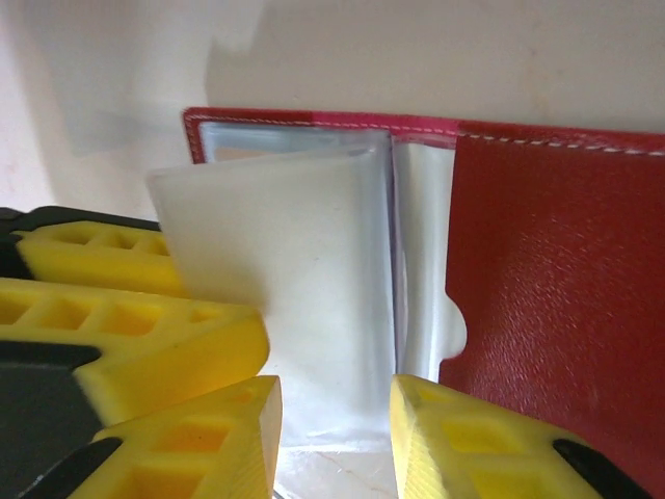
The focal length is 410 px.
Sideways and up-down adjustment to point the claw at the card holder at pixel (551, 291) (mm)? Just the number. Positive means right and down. (43, -28)
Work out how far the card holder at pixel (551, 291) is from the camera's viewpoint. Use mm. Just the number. 82
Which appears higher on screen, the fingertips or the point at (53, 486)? the fingertips
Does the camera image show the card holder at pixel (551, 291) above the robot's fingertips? yes
